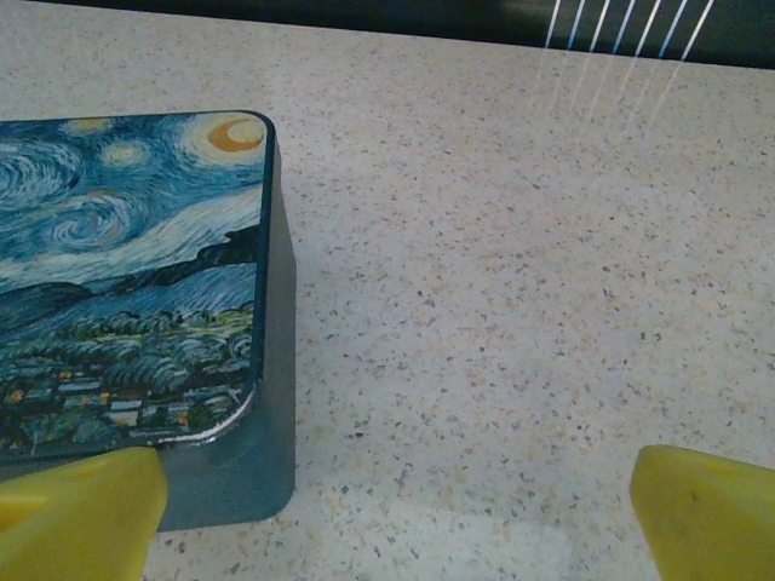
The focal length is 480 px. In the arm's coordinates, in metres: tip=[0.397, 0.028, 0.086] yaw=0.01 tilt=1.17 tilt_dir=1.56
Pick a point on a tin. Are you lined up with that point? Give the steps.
Tin: at (133, 266)
Where the gripper would land if it went straight down: (386, 558)
Gap right in the image ≈ -0.070 m
Gap up in the image ≈ 0.055 m
Image right, in the arm's axes = (cos(yaw), sin(yaw)) = (cos(0.01), sin(0.01)) = (1.000, 0.010)
Image up, in the arm's axes = (-sin(yaw), cos(yaw)) = (-0.010, 1.000)
Move = gap right * image right + gap up * image up = -0.070 * (1.000, 0.010) + 0.055 * (-0.010, 1.000) = (-0.071, 0.054) m
Target = tip + move = (0.397, 0.028) + (-0.071, 0.054) = (0.326, 0.082) m
Distance to move = sqrt((-0.071)^2 + 0.054^2) = 0.089 m
Lined up (within 0.02 m)? 0.089 >= 0.02, so no
